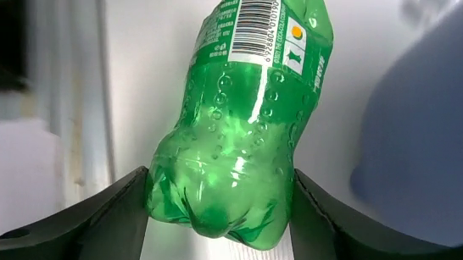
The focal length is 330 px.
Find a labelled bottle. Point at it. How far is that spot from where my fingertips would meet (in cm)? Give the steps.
Where the fingertips would meet: at (219, 175), depth ≈ 14.9 cm
Labelled bottle: at (220, 175), depth ≈ 11.1 cm
Ahead = object depth − fingertip depth = 11.1 − 14.9 = -3.8 cm
Right of the fingertips ≈ 0.2 cm
Down from the fingertips ≈ -0.4 cm
Total distance = √(ahead² + right² + down²) = √((-3.8)² + 0.2² + (-0.4)²) = 3.8 cm
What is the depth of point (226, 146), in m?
0.115
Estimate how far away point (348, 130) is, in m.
0.292
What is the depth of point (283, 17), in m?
0.125
